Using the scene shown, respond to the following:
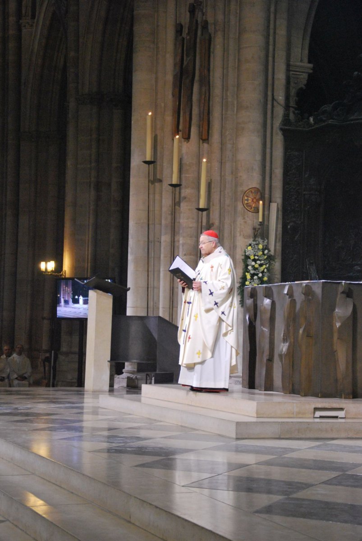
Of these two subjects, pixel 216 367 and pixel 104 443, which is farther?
pixel 216 367

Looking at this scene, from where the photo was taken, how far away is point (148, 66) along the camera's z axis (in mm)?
13695

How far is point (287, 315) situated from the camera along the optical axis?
766cm

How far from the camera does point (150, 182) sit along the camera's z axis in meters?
13.5

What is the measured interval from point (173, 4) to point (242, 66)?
1.76m

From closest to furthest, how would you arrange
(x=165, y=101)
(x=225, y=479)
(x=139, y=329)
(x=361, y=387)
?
(x=225, y=479) < (x=361, y=387) < (x=139, y=329) < (x=165, y=101)

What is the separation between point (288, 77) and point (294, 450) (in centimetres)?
943

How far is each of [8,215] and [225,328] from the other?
56.7 feet

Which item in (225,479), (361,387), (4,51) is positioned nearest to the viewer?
(225,479)

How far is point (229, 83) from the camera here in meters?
13.2

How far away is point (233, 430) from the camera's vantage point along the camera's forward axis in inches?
248

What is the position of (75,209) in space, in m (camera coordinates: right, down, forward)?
(-2.73, -1.58, 19.73)

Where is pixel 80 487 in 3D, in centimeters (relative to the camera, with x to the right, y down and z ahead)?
(-61, 131, 459)

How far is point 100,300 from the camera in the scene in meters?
11.1

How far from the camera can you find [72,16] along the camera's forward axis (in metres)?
19.8

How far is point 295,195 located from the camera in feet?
44.4

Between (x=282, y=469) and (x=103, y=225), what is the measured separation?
49.7 feet

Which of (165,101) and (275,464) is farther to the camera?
(165,101)

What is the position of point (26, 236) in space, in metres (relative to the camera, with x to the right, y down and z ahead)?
(-4.71, -1.03, 23.28)

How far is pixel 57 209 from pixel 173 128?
434 inches

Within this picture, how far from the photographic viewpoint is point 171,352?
37.3 feet

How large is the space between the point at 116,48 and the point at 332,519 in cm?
1748
